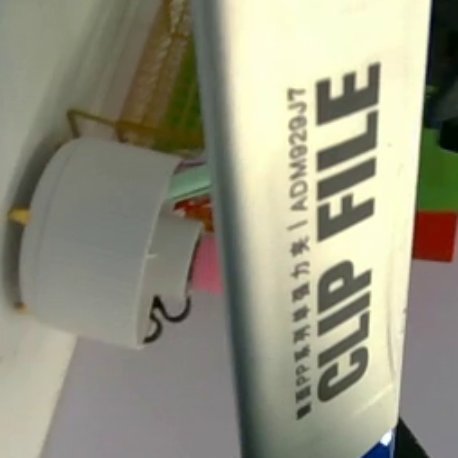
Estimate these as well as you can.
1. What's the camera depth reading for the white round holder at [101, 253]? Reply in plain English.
Maybe 46.9 cm.
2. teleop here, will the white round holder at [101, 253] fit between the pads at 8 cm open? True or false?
False.
